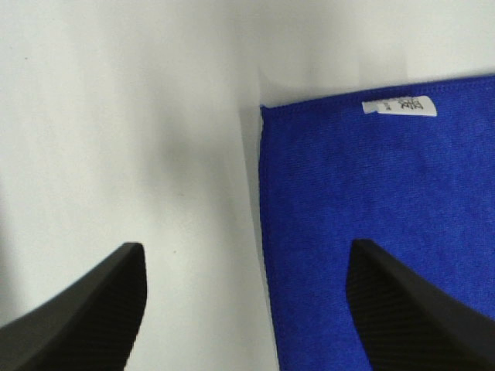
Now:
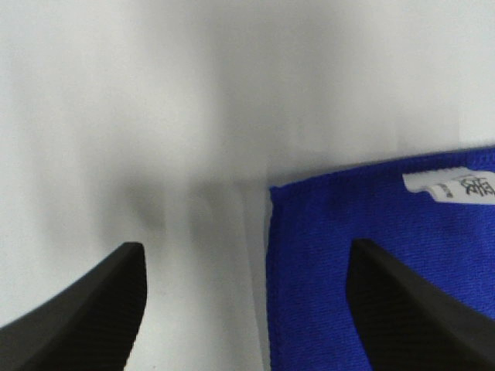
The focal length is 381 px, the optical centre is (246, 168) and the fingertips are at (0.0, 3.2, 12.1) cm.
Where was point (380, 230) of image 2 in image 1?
[345, 146]
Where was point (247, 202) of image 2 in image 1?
[244, 118]
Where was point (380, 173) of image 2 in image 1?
[345, 102]
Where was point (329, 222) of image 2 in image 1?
[306, 140]
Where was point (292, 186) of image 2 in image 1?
[278, 109]
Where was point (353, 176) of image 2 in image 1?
[324, 104]
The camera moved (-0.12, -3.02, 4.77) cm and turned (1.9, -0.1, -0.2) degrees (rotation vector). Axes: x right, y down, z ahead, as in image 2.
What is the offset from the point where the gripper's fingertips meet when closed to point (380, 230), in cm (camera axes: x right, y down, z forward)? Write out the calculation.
Same point in image 1: (345, 146)
Lens distortion: small
With the camera's turn undone = (345, 146) rotated by (-1.9, 0.1, 0.2) degrees = (346, 159)
Shift in y = 159 - 230 = -71 px
Pixels from centre = 159 - 168 = -9 px
Depth = (focal length * move down - pixels from centre * move ahead) / shift = (381 * (-3.02) - (-9) * 4.77) / (-71) = (-1150.62 - (-42.93)) / (-71) = -1107.69 / (-71) = 15.6 cm
Right of the camera = (x - centre x) * depth / focal length = (380 - 246) * 15.6 / 381 = 5.5 cm
Down from the camera = (y - centre y) * depth / focal length = (230 - 168) * 15.6 / 381 = 2.5 cm
Offset = (right, down, depth) - fingertips = (5.5, 2.5, 15.6) - (0.0, 3.2, 12.1) = (5.5, -0.7, 3.5) cm
Would closing now pinch that exact spot? no
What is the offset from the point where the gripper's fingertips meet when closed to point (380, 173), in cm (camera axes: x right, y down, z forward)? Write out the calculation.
Same point in image 1: (345, 102)
Lens distortion: small
With the camera's turn undone = (345, 102) rotated by (-1.9, 0.1, 0.2) degrees = (345, 115)
Shift in y = 115 - 173 = -58 px
Pixels from centre = 115 - 168 = -53 px
Depth = (focal length * move down - pixels from centre * move ahead) / shift = (381 * (-3.02) - (-53) * 4.77) / (-58) = (-1150.62 - (-252.81)) / (-58) = -897.81 / (-58) = 15.5 cm
Right of the camera = (x - centre x) * depth / focal length = (380 - 246) * 15.5 / 381 = 5.5 cm
Down from the camera = (y - centre y) * depth / focal length = (173 - 168) * 15.5 / 381 = 0.2 cm
Offset = (right, down, depth) - fingertips = (5.5, 0.2, 15.5) - (0.0, 3.2, 12.1) = (5.5, -3.0, 3.4) cm
Would closing now pinch that exact spot? no
